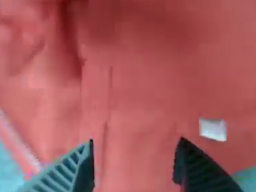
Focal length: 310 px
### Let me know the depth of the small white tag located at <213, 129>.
7.5 inches

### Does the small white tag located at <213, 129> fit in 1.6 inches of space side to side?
yes

